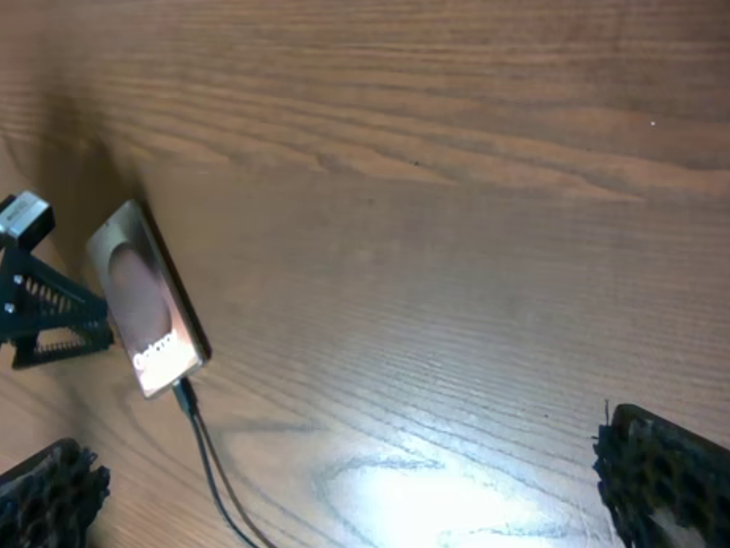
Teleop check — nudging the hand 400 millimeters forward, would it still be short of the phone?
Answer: no
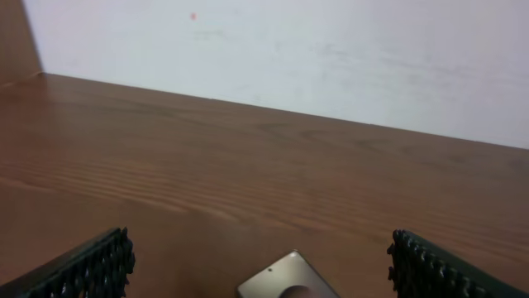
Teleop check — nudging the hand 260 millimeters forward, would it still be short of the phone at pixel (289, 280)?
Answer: no
